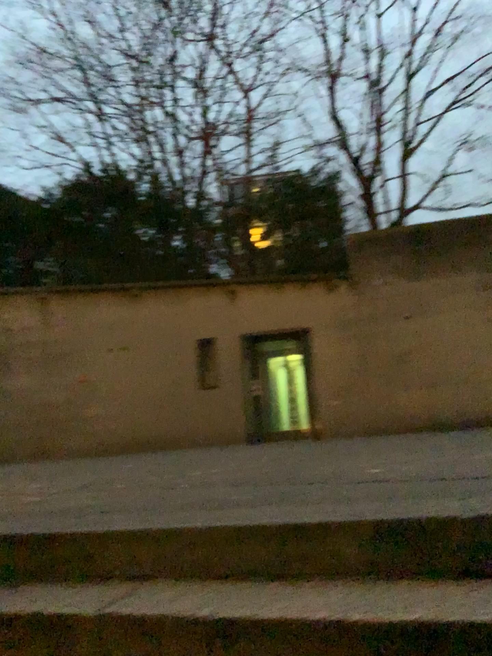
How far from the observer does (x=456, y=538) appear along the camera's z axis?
1.55 metres

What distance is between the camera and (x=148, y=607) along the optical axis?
1510 millimetres

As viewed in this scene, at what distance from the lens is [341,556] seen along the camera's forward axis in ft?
5.24

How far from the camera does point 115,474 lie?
14.9 feet

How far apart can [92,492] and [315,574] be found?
2.70 m

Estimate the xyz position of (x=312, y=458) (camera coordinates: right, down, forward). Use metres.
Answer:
(0.54, 1.09, 4.34)

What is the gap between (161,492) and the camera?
3490mm

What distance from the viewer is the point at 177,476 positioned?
13.4 feet

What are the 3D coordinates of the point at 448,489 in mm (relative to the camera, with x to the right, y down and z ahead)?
(652, 540, 1756)

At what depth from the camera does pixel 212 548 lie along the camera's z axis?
68.9 inches

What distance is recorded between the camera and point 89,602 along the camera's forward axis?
158 cm

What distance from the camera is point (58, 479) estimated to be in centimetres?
441

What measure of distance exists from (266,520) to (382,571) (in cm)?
39

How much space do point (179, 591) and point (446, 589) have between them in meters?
0.72

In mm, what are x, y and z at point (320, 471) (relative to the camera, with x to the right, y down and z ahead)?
(551, 1100, 4004)
